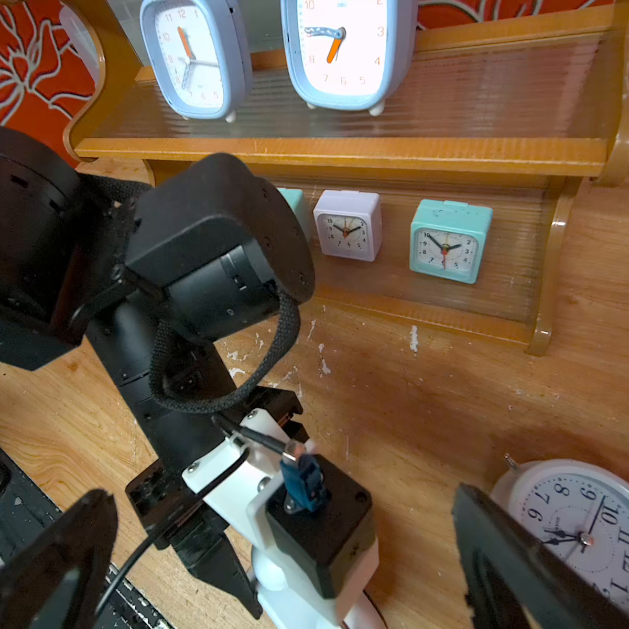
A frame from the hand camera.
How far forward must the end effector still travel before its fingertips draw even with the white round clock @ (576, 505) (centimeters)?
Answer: The white round clock @ (576, 505): 8.3 centimeters.
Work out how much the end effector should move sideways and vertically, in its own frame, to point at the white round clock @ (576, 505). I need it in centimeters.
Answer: The gripper should go 18.3 centimeters right and 11.3 centimeters down.
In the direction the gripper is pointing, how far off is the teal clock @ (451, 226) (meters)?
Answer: Around 0.230 meters forward.
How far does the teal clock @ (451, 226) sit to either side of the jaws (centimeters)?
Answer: 14.0 centimeters right, approximately.
